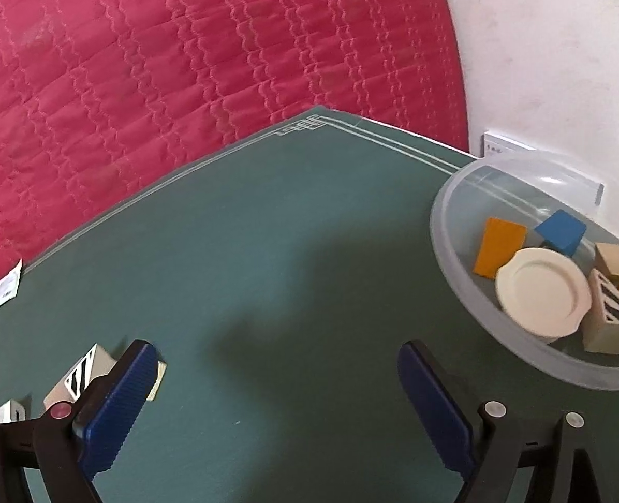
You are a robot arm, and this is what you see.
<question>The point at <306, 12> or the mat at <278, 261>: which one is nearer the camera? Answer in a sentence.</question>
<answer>Between the point at <306, 12> and the mat at <278, 261>, the one closer to the camera is the mat at <278, 261>.</answer>
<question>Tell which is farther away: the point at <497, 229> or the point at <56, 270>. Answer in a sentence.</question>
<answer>Comparing how far the point at <497, 229> and the point at <56, 270> are from the camera, the farther is the point at <56, 270>.</answer>
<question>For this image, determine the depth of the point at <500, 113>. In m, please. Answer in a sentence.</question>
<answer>From the lens, the point at <500, 113> is about 0.728 metres away.</answer>
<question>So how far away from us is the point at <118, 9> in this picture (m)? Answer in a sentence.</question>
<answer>The point at <118, 9> sits 0.343 metres from the camera.</answer>
